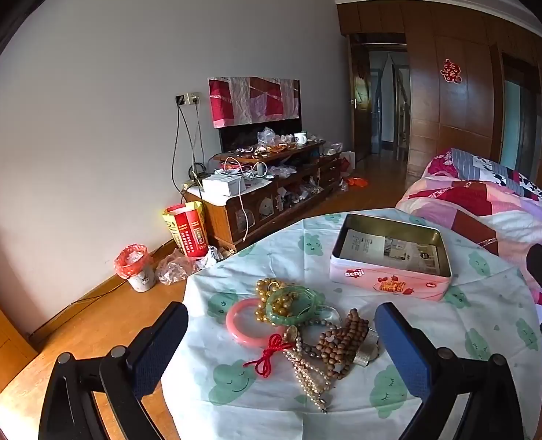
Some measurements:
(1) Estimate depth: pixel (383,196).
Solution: Along the camera's viewing axis, pixel (383,196) is 2.082 meters out.
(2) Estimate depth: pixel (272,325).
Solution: Along the camera's viewing axis, pixel (272,325) is 0.270 meters out.
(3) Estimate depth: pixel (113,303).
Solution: Along the camera's viewing axis, pixel (113,303) is 1.090 meters out.
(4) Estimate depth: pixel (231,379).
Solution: Along the camera's viewing axis, pixel (231,379) is 0.197 meters out.
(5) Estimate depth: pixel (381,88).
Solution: Along the camera's viewing axis, pixel (381,88) is 3.373 meters out.
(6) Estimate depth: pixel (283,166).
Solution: Along the camera's viewing axis, pixel (283,166) is 1.613 meters out.
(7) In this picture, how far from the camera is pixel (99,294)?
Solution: In camera coordinates, pixel (99,294) has a depth of 1.127 meters.
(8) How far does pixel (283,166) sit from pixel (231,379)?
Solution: The vector from pixel (231,379) to pixel (283,166) has a length of 1.528 meters.
